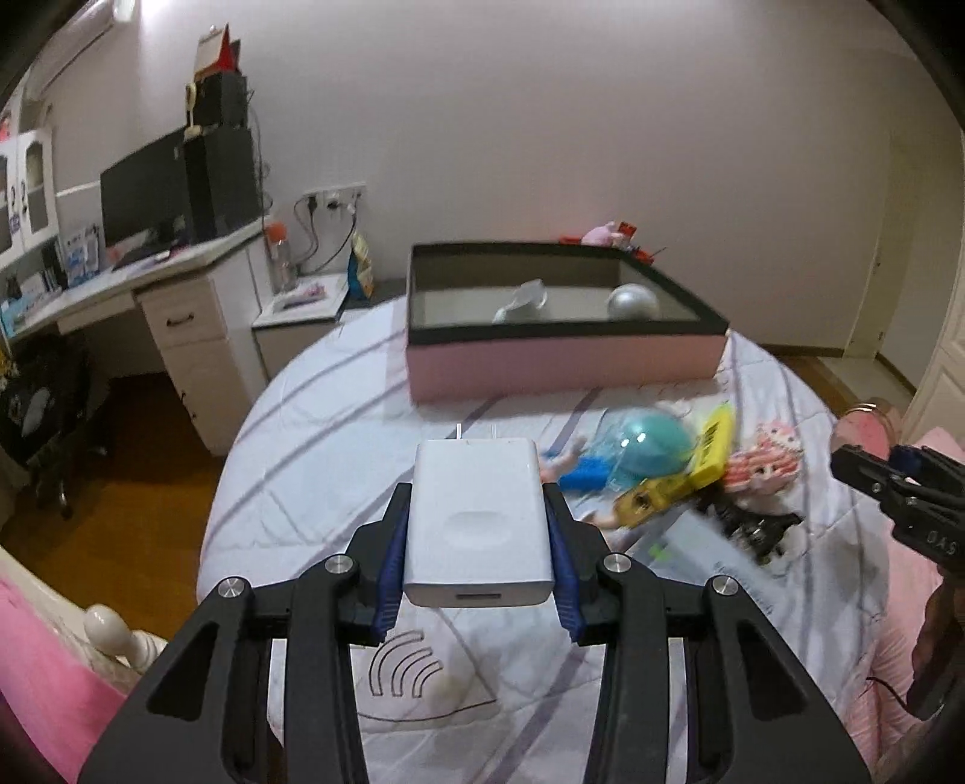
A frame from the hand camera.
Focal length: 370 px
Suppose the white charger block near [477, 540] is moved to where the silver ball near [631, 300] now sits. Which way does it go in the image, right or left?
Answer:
Right.
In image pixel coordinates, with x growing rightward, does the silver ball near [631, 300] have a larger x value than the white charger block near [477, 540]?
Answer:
Yes.
